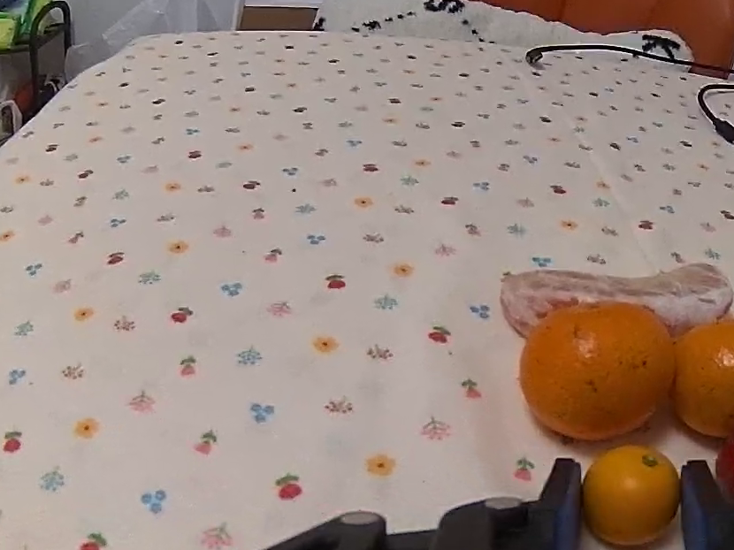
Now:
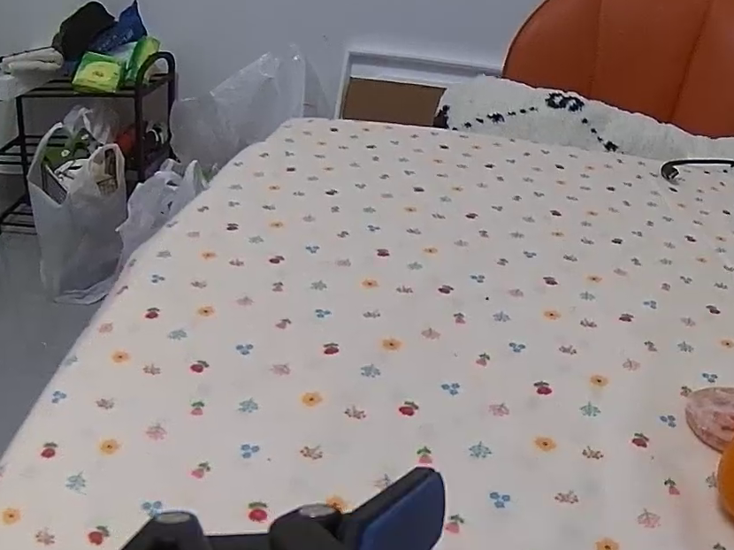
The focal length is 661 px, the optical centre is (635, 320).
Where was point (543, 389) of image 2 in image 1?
[335, 283]
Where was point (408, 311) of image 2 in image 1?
[204, 211]
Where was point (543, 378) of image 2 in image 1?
[338, 270]
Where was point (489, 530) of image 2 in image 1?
[243, 448]
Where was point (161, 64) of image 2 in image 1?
[55, 13]
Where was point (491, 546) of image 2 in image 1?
[242, 469]
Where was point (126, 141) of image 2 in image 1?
[24, 97]
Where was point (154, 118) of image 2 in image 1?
[51, 70]
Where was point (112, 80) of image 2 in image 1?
[8, 35]
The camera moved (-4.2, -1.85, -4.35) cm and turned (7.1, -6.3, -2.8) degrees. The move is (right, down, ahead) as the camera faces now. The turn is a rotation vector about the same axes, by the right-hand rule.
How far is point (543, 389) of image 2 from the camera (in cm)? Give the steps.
Match in image 1: (335, 283)
Lens distortion: too large to triangulate
Depth by eye ≈ 26.4 cm
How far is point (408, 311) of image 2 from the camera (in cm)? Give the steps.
Match in image 1: (204, 211)
Lens distortion: too large to triangulate
Depth by eye ≈ 28.4 cm
